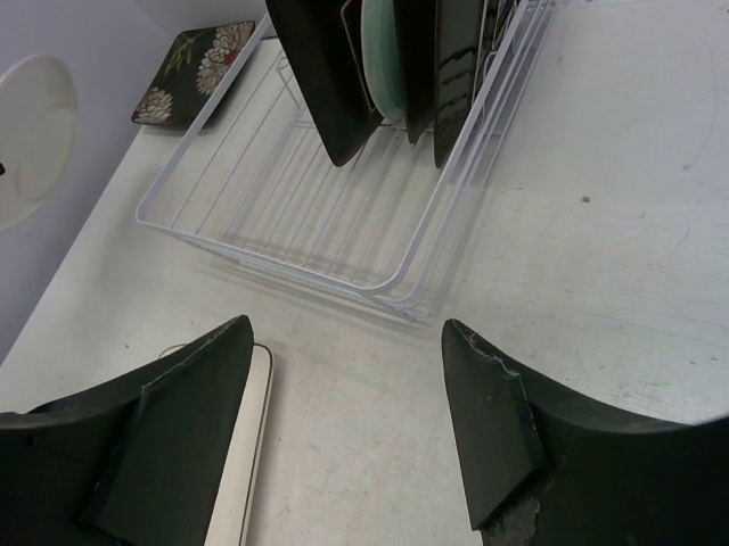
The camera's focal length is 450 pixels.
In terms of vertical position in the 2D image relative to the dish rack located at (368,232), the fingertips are further down.
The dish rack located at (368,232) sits 45.2 cm from the camera.
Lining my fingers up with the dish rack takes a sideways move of 0.8 cm to the right.
